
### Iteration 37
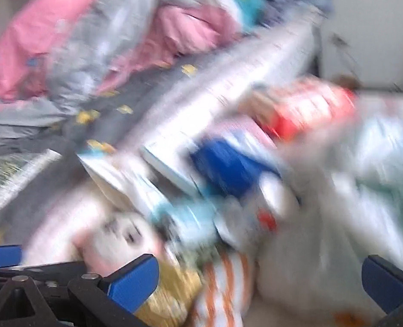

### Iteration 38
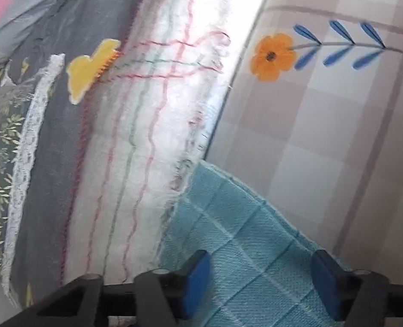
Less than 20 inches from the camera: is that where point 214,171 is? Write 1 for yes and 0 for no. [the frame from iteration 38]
1
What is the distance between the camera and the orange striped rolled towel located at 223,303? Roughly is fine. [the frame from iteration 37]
Its depth is about 10 inches.

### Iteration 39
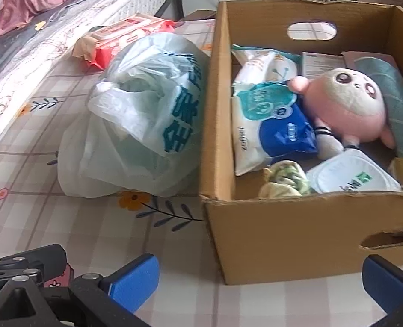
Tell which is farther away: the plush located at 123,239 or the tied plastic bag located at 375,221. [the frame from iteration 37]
I'd go with the plush.
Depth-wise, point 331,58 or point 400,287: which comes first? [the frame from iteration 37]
That would be point 400,287.
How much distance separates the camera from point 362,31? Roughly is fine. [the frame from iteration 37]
I'd estimate 65 inches.
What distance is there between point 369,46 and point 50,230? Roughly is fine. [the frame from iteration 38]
I'd say 10 inches.
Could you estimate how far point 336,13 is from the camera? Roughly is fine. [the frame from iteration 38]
The depth is 7 inches.
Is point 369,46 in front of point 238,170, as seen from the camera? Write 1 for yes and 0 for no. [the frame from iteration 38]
1
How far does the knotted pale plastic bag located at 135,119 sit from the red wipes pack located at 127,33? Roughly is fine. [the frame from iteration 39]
Somewhere around 15 inches.
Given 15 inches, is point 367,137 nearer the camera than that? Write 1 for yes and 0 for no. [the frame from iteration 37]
1
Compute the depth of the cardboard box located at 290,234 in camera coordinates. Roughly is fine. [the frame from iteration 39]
The camera is 8 inches from the cardboard box located at 290,234.
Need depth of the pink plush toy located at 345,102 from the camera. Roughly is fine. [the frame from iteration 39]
Depth: 12 inches.
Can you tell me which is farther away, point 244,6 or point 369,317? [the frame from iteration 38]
I'd go with point 244,6.
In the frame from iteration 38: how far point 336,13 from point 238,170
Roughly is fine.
It's about 5 inches.
